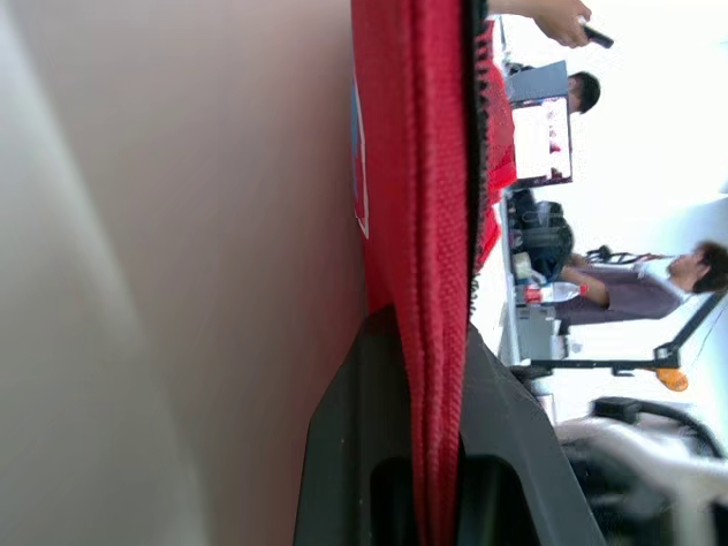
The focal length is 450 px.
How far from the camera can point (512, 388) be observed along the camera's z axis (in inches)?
2.61

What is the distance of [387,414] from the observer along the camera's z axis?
0.06 metres

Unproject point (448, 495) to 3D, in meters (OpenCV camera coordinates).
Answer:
(0.011, 0.029, 0.058)

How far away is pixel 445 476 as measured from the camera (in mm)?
58

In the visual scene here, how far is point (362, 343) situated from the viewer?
0.07 meters

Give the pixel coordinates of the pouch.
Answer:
(424,203)

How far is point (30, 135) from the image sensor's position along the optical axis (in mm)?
73

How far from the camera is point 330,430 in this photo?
2.45 inches

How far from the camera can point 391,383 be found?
0.217 feet

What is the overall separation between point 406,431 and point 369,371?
11mm

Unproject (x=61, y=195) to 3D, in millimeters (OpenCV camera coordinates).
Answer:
(-51, -13, 76)

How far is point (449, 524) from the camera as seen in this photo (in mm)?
59
